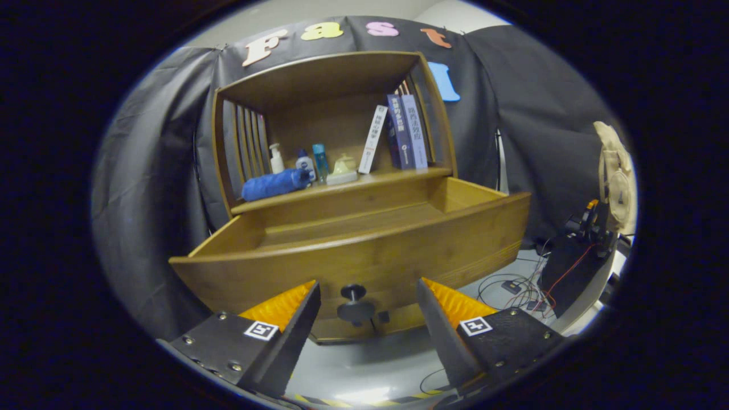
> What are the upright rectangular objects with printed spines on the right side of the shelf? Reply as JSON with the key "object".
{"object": "books"}
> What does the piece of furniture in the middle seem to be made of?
Brown wood
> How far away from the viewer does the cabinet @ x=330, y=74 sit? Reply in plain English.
The cabinet @ x=330, y=74 has a depth from the camera of 390 mm.
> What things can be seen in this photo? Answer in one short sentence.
There is a cabinet with an open drawer, some books, a few bottles, a rolled blue item, colourful letters on a dark curtain, some cables and two gripper fingers.
